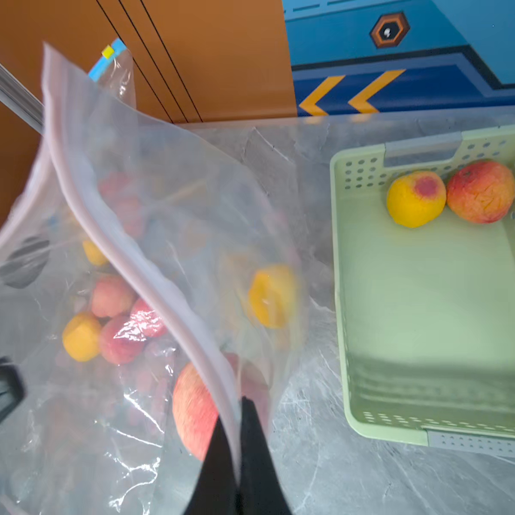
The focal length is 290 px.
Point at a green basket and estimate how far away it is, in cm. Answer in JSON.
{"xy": [338, 268], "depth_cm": 32.6}
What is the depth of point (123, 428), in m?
0.409
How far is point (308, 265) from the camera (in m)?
0.413
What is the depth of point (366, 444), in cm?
32.2
